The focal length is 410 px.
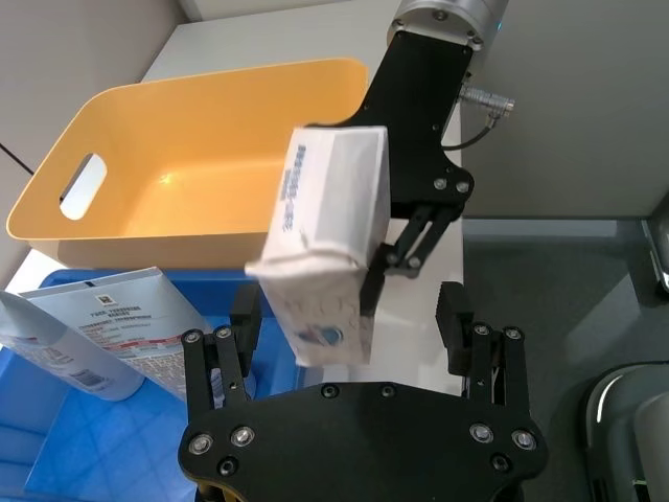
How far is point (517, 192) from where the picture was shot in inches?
41.87

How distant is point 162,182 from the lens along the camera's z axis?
0.478 metres

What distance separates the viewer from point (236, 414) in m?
0.113

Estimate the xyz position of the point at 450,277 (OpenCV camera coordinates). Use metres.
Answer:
(0.102, 0.023, 0.359)

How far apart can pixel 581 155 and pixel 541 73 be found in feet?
0.836

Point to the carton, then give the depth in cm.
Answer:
(335, 209), 12.2 cm

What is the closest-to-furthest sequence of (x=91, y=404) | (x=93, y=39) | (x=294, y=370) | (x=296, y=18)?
(x=294, y=370), (x=91, y=404), (x=93, y=39), (x=296, y=18)

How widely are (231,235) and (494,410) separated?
0.210m

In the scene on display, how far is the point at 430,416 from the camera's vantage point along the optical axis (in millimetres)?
107

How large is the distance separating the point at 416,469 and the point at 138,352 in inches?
7.64

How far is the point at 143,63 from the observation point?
65.3cm

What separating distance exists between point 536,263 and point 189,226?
954 mm

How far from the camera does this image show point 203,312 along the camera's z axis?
1.208 feet

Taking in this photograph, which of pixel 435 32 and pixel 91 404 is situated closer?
pixel 435 32

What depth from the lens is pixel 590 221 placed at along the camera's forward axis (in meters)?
1.146

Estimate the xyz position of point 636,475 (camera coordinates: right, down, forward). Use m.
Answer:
(0.468, 0.346, 0.630)

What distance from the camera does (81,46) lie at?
53.0cm

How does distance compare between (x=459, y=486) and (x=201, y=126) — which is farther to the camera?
(x=201, y=126)
